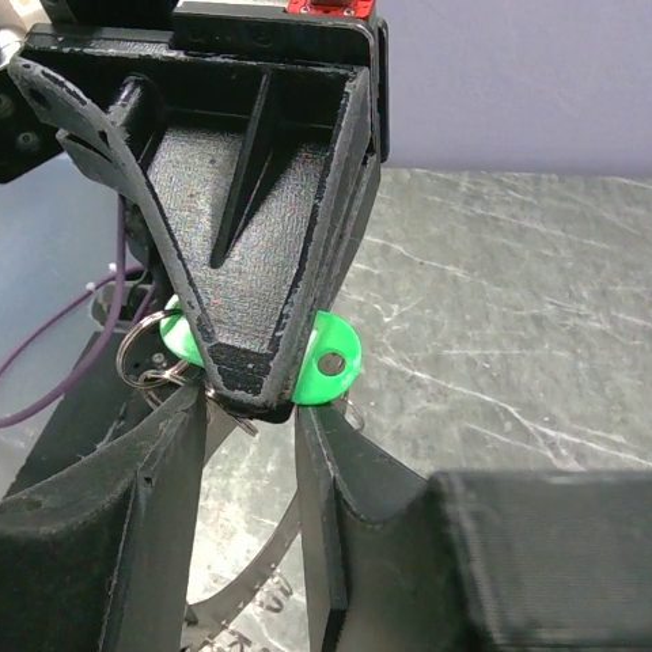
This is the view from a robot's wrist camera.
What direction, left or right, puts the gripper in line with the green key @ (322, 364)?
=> Right.
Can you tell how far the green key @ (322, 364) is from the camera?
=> 13 cm.
